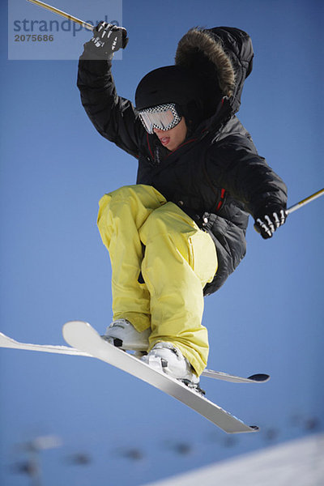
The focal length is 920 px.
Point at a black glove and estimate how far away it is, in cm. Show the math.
Pixel: (105, 41)
Opposite edges: (86, 54), (125, 28)
Apparent size = √((125 - 86)² + (54 - 28)²) = 47 px
Actual size ≈ 21.3 cm
Depth = focal length × actual size / apparent size = 920 × 21.3 / 47 = 416.9 cm
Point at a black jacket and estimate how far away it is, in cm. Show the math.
Pixel: (206, 151)
Opposite edges: (107, 61), (245, 246)
Apparent size = √((245 - 107)² + (246 - 61)²) = 231 px
Actual size ≈ 100.7 cm
Depth = focal length × actual size / apparent size = 920 × 100.7 / 231 = 401.1 cm
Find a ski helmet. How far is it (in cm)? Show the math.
Pixel: (171, 91)
Opposite edges: (138, 84), (199, 97)
Apparent size = √((199 - 138)² + (97 - 84)²) = 62 px
Actual size ≈ 27.0 cm
Depth = focal length × actual size / apparent size = 920 × 27.0 / 62 = 400.6 cm
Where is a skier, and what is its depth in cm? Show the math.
Pixel: (178, 191)
Opposite edges: (172, 376), (191, 29)
Apparent size = √((191 - 172)² + (376 - 29)²) = 348 px
Actual size ≈ 148.6 cm
Depth = focal length × actual size / apparent size = 920 × 148.6 / 348 = 392.9 cm
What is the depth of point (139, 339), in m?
3.783
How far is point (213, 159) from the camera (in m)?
3.883
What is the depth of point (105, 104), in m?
4.378
